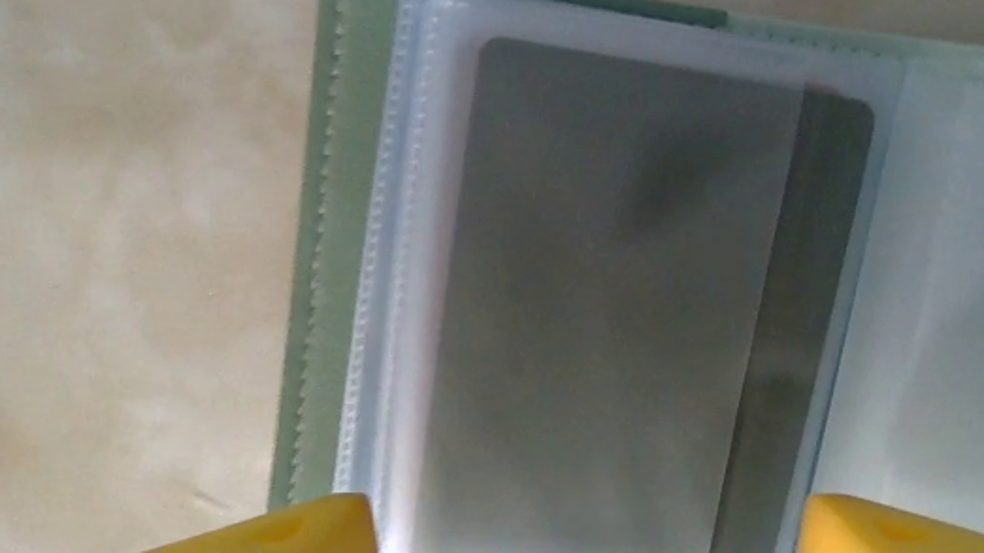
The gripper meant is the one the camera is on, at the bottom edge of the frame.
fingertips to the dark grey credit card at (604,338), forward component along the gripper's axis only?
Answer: The dark grey credit card at (604,338) is 2 centimeters ahead.
